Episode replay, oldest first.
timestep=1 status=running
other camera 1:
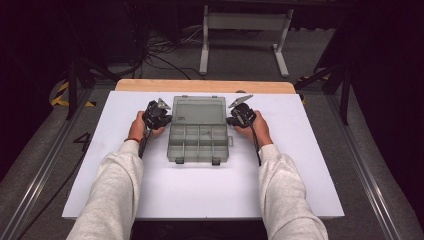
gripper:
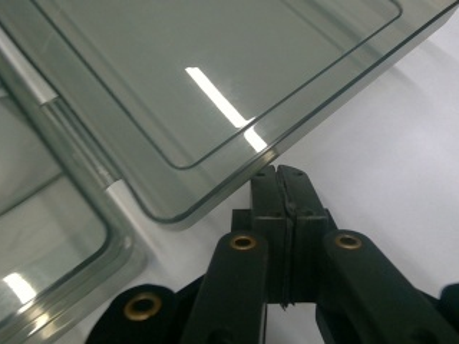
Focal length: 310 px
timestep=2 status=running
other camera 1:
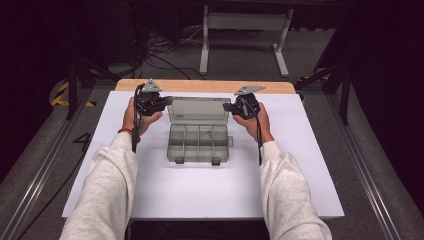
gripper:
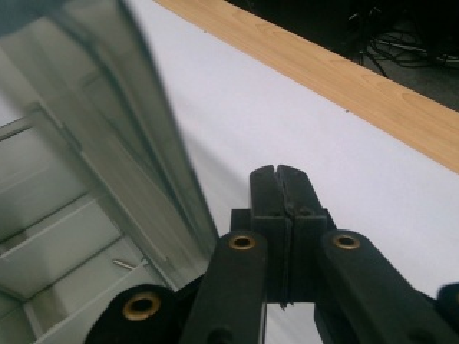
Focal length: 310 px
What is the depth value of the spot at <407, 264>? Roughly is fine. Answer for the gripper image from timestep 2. 18 centimetres.
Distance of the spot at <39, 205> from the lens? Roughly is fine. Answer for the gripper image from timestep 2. 21 centimetres.
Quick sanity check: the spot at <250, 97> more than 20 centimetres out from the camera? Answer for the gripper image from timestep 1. No.
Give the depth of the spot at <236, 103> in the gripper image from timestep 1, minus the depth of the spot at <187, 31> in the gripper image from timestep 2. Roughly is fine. -24 centimetres.
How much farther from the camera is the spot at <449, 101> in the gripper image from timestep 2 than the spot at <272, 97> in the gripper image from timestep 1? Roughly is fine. 114 centimetres.
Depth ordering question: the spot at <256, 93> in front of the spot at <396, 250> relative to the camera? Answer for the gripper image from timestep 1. No.
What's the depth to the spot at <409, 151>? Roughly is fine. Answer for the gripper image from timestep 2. 23 centimetres.
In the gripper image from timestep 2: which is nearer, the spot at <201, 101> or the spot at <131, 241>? The spot at <131, 241>.
